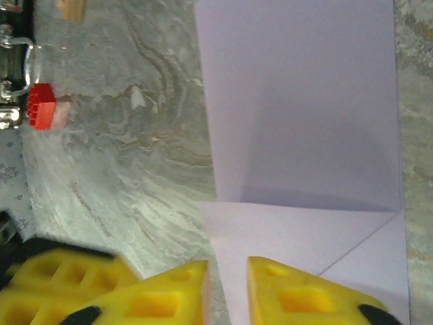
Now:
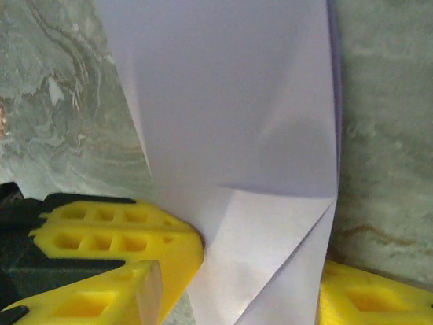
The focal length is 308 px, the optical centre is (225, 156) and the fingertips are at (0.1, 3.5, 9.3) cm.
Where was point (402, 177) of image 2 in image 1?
[431, 207]
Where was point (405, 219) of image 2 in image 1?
[429, 239]
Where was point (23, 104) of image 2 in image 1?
[102, 103]
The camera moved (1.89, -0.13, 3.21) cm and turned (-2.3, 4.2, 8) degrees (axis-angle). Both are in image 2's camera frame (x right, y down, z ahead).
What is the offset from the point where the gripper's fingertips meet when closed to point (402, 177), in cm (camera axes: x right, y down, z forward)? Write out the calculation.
In image 1: (431, 207)
Lens distortion: small
Without the rotation = (431, 207) rotated by (2.3, -4.2, -8) degrees = (403, 166)
Parallax in y = 166 - 177 = -11 px
Pixels from centre = 166 - 156 = 10 px
Depth = (focal length · move down - pixels from centre · move ahead) / parallax = (308 · (-0.13) - 10 · 3.21) / (-11) = (-40.04 - 32.1) / (-11) = -72.14 / (-11) = 6.6 cm
Right of the camera = (x - centre x) · depth / focal length = (402 - 225) · 6.6 / 308 = 3.8 cm
Down from the camera = (y - centre y) · depth / focal length = (177 - 156) · 6.6 / 308 = 0.4 cm
From the fingertips = (right, down, depth) - fingertips = (3.8, 0.4, 6.6) - (0.1, 3.5, 9.3) = (3.7, -3.1, -2.7) cm
Would the fingertips close on that exact spot? no
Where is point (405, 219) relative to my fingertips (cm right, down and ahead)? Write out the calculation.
In image 1: (429, 239)
Lens distortion: small
Without the rotation = (429, 239) rotated by (2.3, -4.2, -8) degrees = (405, 196)
Parallax in y = 196 - 219 = -23 px
Pixels from centre = 196 - 156 = 40 px
Depth = (focal length · move down - pixels from centre · move ahead) / parallax = (308 · (-0.13) - 40 · 3.21) / (-23) = (-40.04 - 128.4) / (-23) = -168.44 / (-23) = 7.3 cm
Right of the camera = (x - centre x) · depth / focal length = (405 - 225) · 7.3 / 308 = 4.3 cm
Down from the camera = (y - centre y) · depth / focal length = (219 - 156) · 7.3 / 308 = 1.5 cm
From the fingertips = (right, down, depth) - fingertips = (4.3, 1.5, 7.3) - (0.1, 3.5, 9.3) = (4.2, -2.0, -2.0) cm
Would the fingertips close on that exact spot? no
